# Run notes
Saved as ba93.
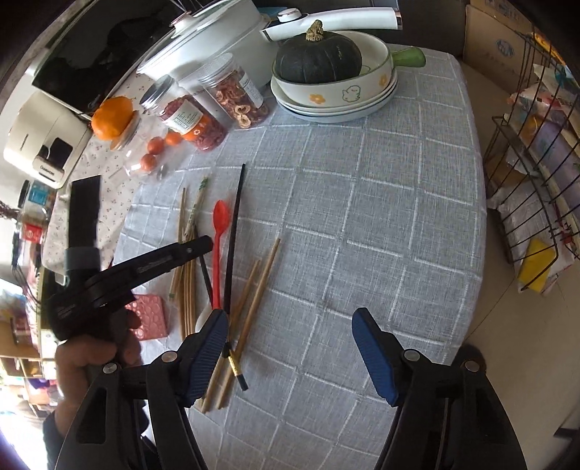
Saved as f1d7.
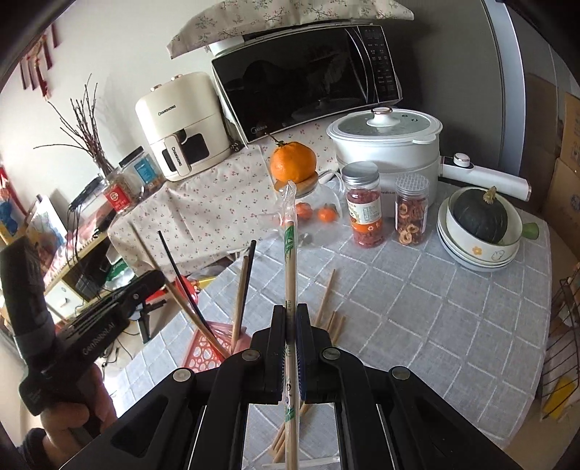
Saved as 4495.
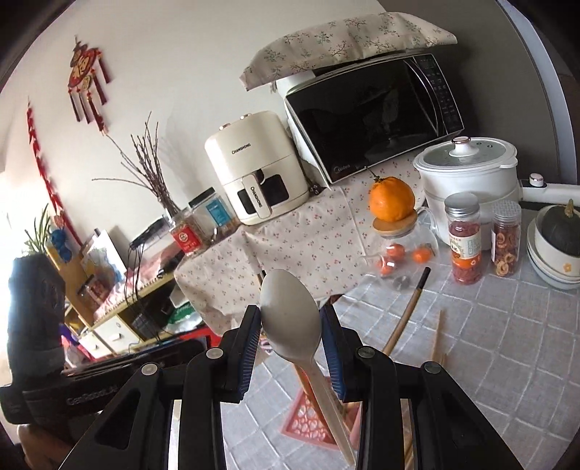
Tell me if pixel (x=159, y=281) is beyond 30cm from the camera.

Yes.

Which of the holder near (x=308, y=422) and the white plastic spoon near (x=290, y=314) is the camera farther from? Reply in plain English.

My answer is the holder.

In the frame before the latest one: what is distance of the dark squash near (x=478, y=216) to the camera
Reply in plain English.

It's 23.5cm away.

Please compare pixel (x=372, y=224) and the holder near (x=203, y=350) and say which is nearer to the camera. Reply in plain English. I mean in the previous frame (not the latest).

I'd say the holder near (x=203, y=350).

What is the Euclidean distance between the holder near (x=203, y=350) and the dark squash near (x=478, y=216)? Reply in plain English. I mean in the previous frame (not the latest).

~42.5cm

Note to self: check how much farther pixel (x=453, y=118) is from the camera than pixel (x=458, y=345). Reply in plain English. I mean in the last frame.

Approximately 17.2cm.

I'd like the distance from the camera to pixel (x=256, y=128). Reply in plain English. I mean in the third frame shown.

Approximately 49.9cm.

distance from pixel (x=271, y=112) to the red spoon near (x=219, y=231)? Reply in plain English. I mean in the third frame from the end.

Around 19.7cm.

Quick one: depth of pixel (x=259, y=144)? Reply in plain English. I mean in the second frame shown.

I'd estimate 54.1cm.

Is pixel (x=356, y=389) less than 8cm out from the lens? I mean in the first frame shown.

No.

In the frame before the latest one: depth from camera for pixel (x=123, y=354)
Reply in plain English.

It's about 71.5cm away.

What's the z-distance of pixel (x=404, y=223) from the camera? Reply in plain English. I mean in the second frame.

I'd say 34.1cm.

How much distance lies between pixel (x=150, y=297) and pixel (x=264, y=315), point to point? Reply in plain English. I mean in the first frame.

~18.5cm

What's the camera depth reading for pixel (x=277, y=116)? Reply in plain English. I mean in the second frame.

45.9cm from the camera.

